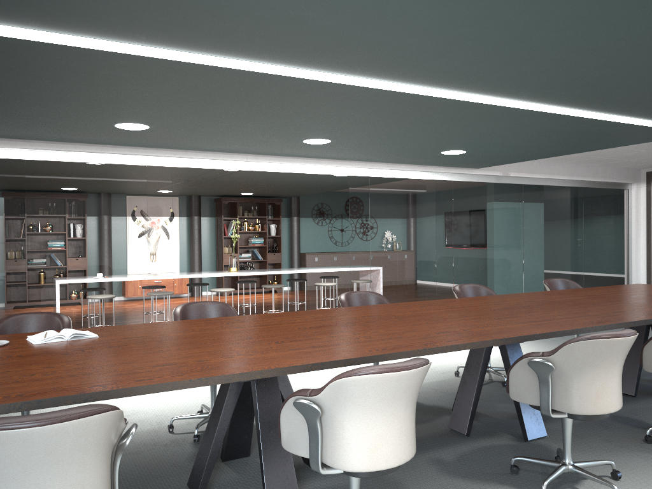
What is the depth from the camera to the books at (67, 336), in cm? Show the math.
Edges: (26, 340), (93, 332)
Actual span parallel to the image plane ≈ 31.9 cm
Span in the image = √((93 - 26)² + (340 - 332)²) = 67 px
Focal length ≈ 560 px
Depth = focal length × actual span / span in the image = 560 × 31.9 / 67 = 266.6 cm
